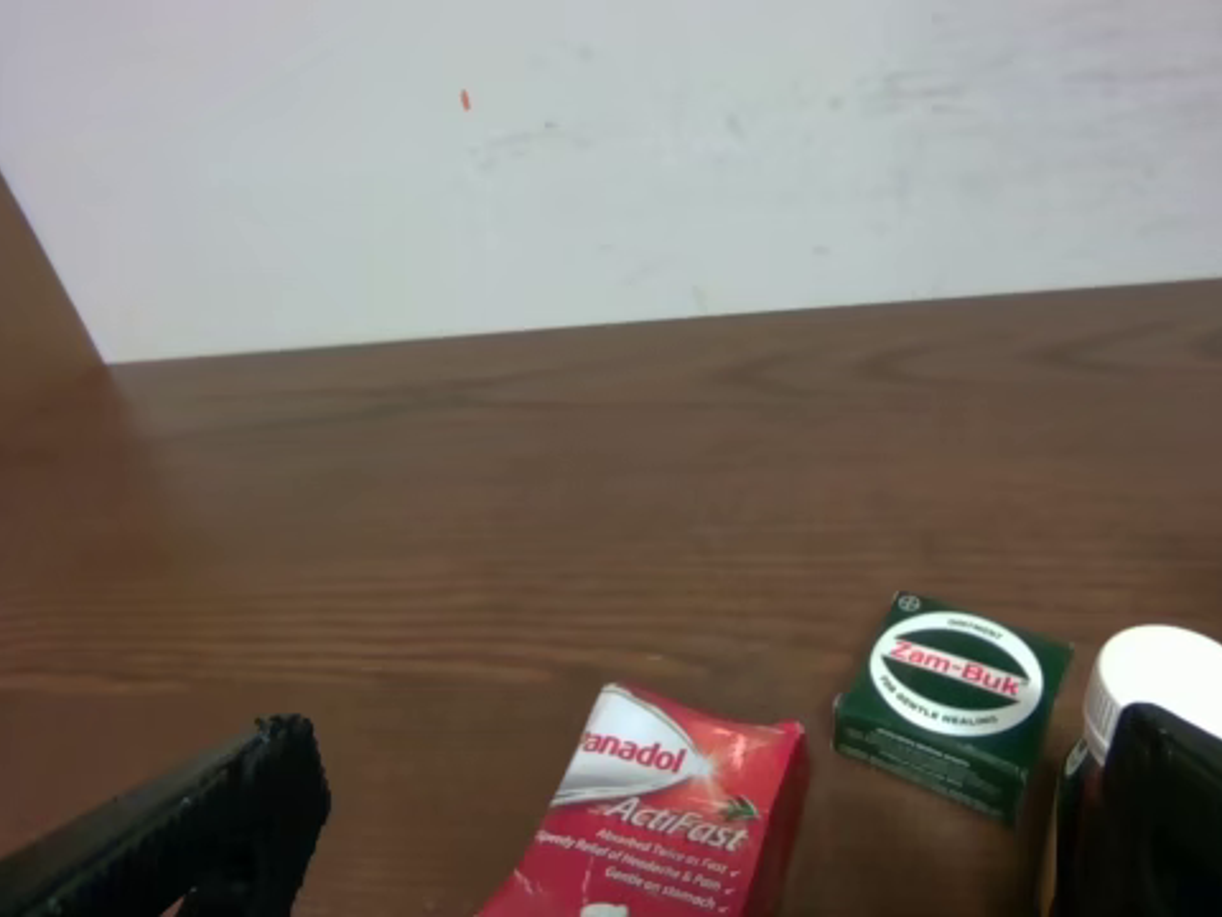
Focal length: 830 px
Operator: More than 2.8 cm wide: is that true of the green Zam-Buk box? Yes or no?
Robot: yes
